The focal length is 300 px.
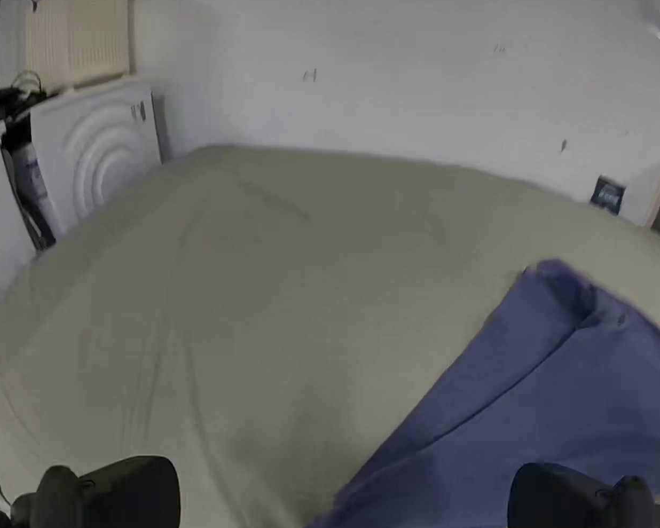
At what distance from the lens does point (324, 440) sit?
216 millimetres

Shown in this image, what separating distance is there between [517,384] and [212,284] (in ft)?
1.260

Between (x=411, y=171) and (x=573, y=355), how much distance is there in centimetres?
66.9

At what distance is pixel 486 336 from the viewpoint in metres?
0.308

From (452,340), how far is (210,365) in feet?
0.845

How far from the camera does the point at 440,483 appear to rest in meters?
0.182

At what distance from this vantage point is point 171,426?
220 mm

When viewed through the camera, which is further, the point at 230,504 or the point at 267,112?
the point at 267,112

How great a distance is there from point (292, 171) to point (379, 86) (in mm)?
502

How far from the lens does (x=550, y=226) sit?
1.982ft

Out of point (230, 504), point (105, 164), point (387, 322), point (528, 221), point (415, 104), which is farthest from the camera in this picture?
point (415, 104)

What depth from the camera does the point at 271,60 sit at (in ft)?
3.138

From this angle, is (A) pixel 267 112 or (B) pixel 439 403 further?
(A) pixel 267 112

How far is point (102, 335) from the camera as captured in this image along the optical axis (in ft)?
1.005

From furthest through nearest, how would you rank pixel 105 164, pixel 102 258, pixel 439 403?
pixel 105 164 → pixel 102 258 → pixel 439 403

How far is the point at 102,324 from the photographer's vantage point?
1.056 ft

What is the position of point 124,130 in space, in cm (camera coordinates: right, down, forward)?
(-69.9, -49.1, 84.3)

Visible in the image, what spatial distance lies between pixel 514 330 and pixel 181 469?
0.381m

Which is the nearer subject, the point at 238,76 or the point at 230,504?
the point at 230,504

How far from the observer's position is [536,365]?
27.3 cm

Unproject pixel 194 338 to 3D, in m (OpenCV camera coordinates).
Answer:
(-0.150, 0.076, 0.307)

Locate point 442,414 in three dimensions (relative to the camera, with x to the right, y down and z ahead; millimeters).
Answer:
(100, 131, 232)

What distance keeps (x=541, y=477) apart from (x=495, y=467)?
0.189 metres
